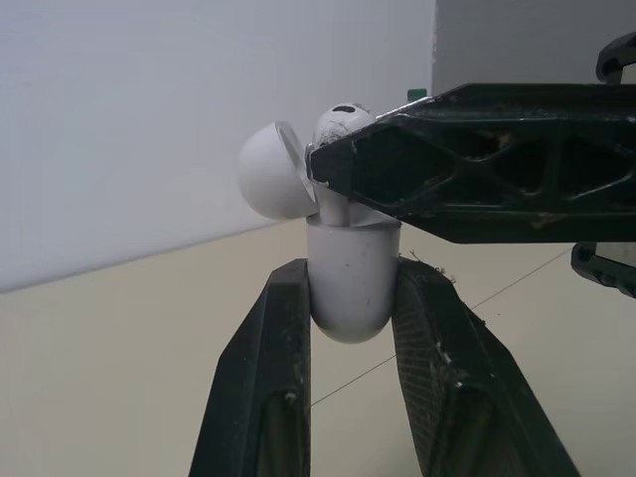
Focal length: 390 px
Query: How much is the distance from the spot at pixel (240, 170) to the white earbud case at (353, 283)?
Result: About 3.3 centimeters
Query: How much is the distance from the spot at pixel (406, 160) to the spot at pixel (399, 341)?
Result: About 3.8 centimeters
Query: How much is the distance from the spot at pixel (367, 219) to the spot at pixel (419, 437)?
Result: About 4.2 centimeters
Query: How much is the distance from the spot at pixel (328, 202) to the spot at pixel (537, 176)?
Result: About 3.7 centimeters
